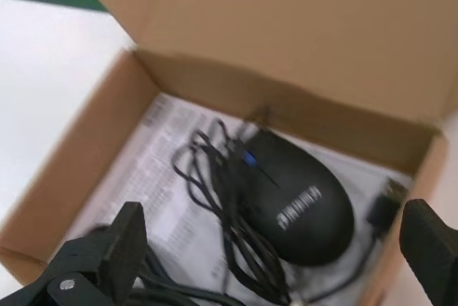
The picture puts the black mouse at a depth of 24.4 cm.
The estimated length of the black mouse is 9.1 cm.
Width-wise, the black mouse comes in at 5.8 cm.
